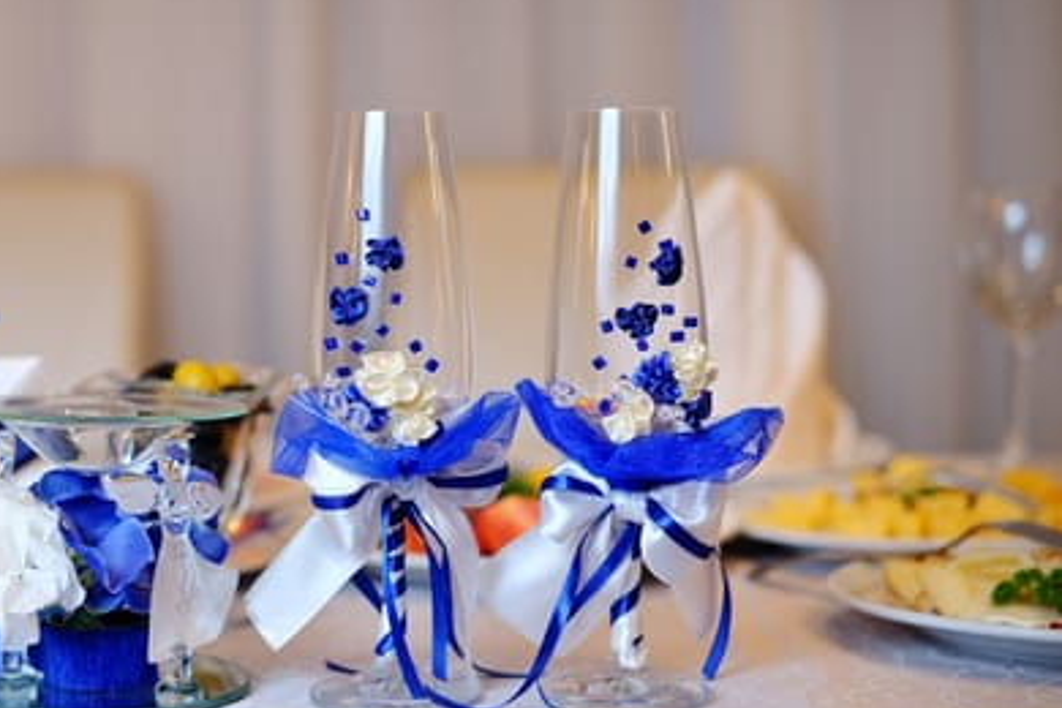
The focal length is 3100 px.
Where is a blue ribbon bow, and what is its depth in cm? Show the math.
Pixel: (379, 521)
Edge pixels: (279, 646), (491, 393)
Span in the image = sqrt((491 - 279)^2 + (646 - 393)^2) = 330 px
Physical span ≈ 12.7 cm
Depth = focal length * physical span / span in the image = 3100 * 12.7 / 330 = 119.3 cm
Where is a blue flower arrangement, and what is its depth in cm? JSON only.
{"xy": [88, 545], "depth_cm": 115.0}
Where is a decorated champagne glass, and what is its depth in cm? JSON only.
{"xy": [390, 423], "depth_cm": 117.1}
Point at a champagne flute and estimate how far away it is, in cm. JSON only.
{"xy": [624, 355], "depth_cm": 118.2}
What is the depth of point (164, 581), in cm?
116.1
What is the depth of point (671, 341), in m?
1.182
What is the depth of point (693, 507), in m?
1.188
